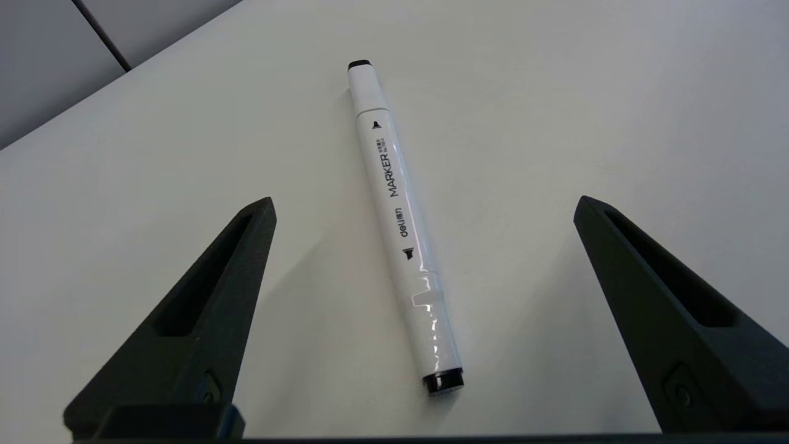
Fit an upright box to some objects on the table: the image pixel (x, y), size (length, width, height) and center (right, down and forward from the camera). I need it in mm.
1. white marker pen: [418, 288]; [148, 16, 16]; [0, -9, 160] mm

